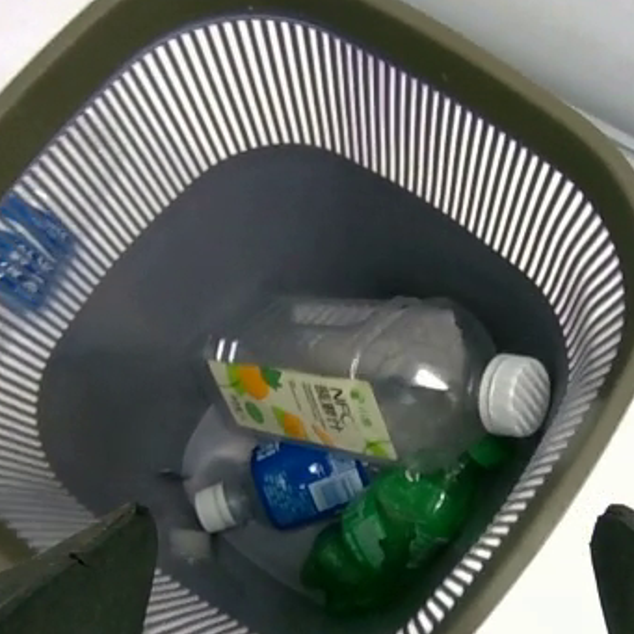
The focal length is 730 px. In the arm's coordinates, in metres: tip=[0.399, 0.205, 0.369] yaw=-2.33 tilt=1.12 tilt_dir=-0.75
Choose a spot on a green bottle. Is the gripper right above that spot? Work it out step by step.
Green bottle: pixel (402, 525)
Going straight down, the gripper lands at: (397, 578)
Gap right in the image: about 0.004 m
Gap up in the image: about 0.031 m
Image right, in the arm's axes = (cos(yaw), sin(yaw)) = (cos(-2.33), sin(-2.33)) = (-0.688, -0.725)
Image up, in the arm's axes = (-sin(yaw), cos(yaw)) = (0.725, -0.688)
Move = gap right * image right + gap up * image up = 0.004 * (-0.688, -0.725) + 0.031 * (0.725, -0.688) = (0.020, -0.024) m
New position = tip + move = (0.399, 0.205) + (0.020, -0.024) = (0.419, 0.181) m
Length of the move = sqrt(0.020^2 + (-0.024)^2) = 0.031 m
Lined up (within 0.02 m)? 0.031 >= 0.02, so no
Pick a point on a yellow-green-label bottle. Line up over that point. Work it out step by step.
Yellow-green-label bottle: pixel (356, 376)
Going straight down, the gripper lands at: (397, 578)
Gap right in the image: about -0.019 m
Gap up in the image: about 0.102 m
Image right, in the arm's axes = (cos(yaw), sin(yaw)) = (cos(-2.33), sin(-2.33)) = (-0.688, -0.725)
Image up, in the arm's axes = (-sin(yaw), cos(yaw)) = (0.725, -0.688)
Move = gap right * image right + gap up * image up = -0.019 * (-0.688, -0.725) + 0.102 * (0.725, -0.688) = (0.087, -0.056) m
New position = tip + move = (0.399, 0.205) + (0.087, -0.056) = (0.486, 0.149) m
Length of the move = sqrt(0.087^2 + (-0.056)^2) = 0.103 m
Lined up to begin with (within 0.02 m)? 0.103 >= 0.02, so no
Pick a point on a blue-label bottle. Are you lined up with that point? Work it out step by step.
Blue-label bottle: pixel (281, 484)
Going straight down, the gripper lands at: (397, 578)
Gap right in the image: about -0.074 m
Gap up in the image: about 0.062 m
Image right, in the arm's axes = (cos(yaw), sin(yaw)) = (cos(-2.33), sin(-2.33)) = (-0.688, -0.725)
Image up, in the arm's axes = (-sin(yaw), cos(yaw)) = (0.725, -0.688)
Move = gap right * image right + gap up * image up = -0.074 * (-0.688, -0.725) + 0.062 * (0.725, -0.688) = (0.096, 0.011) m
New position = tip + move = (0.399, 0.205) + (0.096, 0.011) = (0.495, 0.216) m
Length of the move = sqrt(0.096^2 + 0.011^2) = 0.097 m
Lined up (within 0.02 m)? 0.097 >= 0.02, so no
